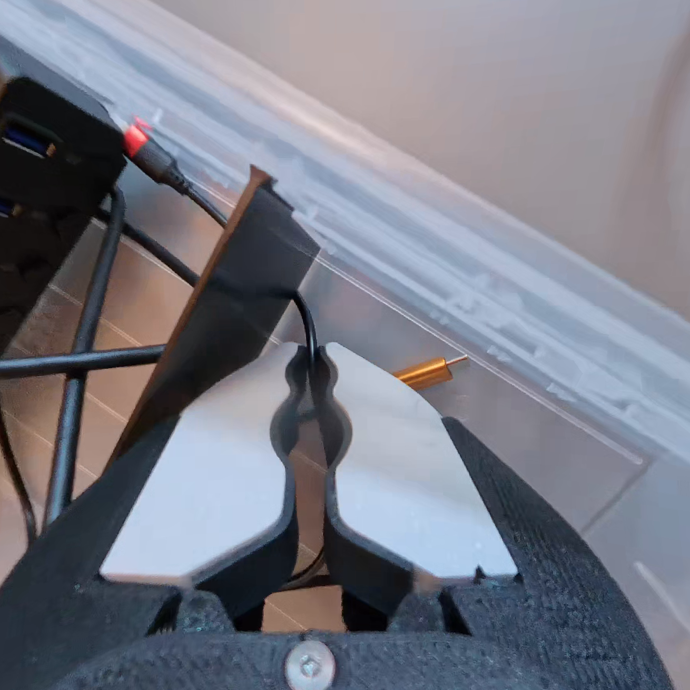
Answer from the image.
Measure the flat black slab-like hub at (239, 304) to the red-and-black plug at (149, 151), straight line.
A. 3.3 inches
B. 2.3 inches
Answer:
B.
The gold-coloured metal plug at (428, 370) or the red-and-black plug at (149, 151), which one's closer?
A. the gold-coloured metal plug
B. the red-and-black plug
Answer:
B.
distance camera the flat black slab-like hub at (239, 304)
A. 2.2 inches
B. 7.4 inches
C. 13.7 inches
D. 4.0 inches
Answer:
D.
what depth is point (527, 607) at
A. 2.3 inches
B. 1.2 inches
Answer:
A.
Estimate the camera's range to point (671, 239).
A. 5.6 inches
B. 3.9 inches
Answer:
A.
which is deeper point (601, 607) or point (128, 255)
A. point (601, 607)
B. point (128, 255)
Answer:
B.
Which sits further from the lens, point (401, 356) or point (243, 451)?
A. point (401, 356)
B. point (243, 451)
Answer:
A.
